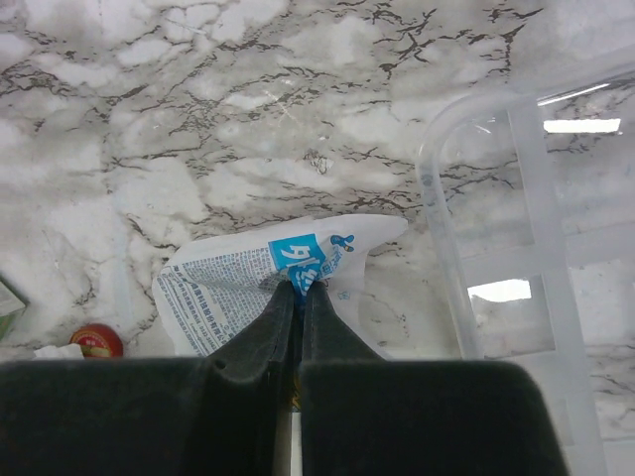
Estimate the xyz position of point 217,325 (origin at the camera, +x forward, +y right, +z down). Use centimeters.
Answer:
(15.4, -4.1, 3.4)

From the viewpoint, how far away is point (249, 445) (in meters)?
0.057

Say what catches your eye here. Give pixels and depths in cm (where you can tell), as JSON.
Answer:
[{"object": "white packet", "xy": [213, 288], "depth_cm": 15.2}, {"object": "clear box", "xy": [444, 212]}]

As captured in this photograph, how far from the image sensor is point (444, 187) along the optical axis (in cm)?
14.8

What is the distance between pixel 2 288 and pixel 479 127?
0.236 m

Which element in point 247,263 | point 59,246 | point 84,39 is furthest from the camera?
point 59,246

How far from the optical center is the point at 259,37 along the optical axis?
0.148 m

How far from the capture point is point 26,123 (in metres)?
0.177

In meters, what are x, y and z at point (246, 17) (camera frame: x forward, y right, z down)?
(0.147, -0.028, -0.085)

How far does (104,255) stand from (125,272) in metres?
0.013

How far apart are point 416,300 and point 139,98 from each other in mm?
144

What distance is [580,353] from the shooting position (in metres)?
0.153

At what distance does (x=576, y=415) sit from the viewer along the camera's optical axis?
0.159 meters

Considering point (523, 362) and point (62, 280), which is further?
point (62, 280)

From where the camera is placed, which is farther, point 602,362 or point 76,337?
point 76,337

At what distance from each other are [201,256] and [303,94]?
0.073 meters

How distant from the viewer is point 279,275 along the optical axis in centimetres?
13.9

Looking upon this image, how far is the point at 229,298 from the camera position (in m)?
0.152
